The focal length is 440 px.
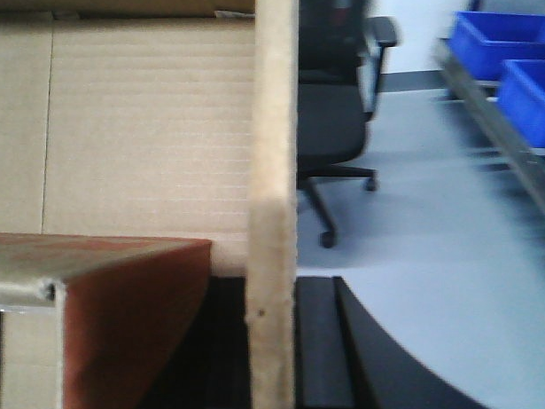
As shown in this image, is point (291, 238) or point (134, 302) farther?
point (134, 302)

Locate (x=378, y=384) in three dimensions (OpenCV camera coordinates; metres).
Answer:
(0.016, 0.026, 0.065)

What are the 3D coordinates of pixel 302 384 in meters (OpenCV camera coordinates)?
(0.005, 0.029, 0.073)

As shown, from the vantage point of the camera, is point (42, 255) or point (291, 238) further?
point (42, 255)

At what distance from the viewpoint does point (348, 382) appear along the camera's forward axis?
0.242ft

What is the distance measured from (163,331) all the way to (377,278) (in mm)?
991

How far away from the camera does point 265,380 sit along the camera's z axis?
0.238 feet

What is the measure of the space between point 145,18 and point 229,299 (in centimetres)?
24.3

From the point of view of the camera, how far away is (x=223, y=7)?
0.859ft

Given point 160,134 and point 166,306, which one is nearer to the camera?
point 166,306

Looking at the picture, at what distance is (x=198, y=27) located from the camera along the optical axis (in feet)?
0.908

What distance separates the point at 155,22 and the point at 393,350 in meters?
0.267

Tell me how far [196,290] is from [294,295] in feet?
0.316

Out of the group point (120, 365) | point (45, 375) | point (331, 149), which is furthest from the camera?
point (331, 149)

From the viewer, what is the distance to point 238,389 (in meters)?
0.075

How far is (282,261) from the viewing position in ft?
0.253

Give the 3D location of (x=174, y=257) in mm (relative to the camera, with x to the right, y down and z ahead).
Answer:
(-35, 19, 155)

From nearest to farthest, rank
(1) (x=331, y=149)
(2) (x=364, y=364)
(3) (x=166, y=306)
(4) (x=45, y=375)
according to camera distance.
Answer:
1. (2) (x=364, y=364)
2. (3) (x=166, y=306)
3. (4) (x=45, y=375)
4. (1) (x=331, y=149)

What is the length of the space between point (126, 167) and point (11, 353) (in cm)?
12.6

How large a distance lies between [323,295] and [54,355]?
222mm

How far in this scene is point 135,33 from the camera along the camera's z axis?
0.282 m

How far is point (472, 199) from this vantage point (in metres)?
1.527

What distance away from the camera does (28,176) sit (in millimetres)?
283
